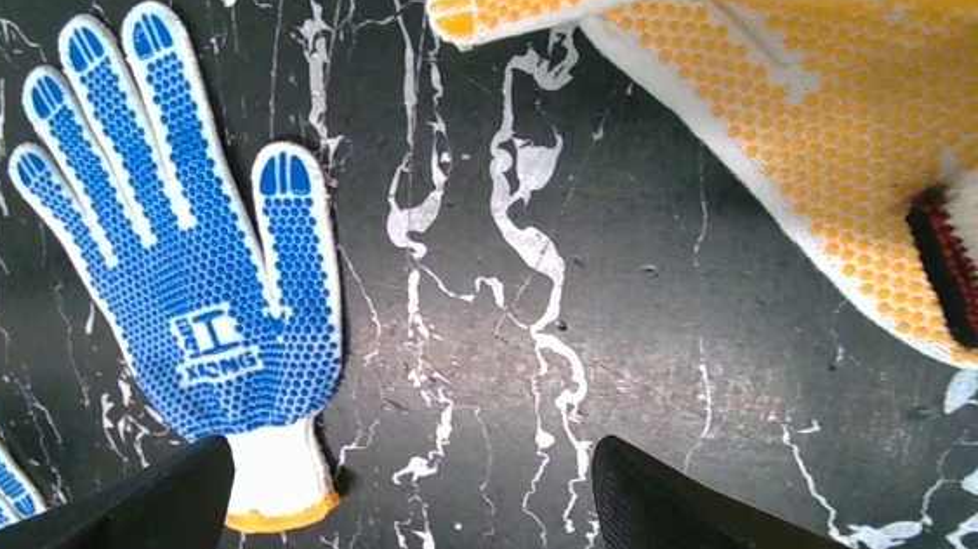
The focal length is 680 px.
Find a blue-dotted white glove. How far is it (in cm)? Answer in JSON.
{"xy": [223, 318], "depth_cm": 28.2}
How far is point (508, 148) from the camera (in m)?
0.217
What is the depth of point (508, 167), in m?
0.219
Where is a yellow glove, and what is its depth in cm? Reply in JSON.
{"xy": [817, 58], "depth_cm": 16.8}
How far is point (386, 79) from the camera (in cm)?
22.5
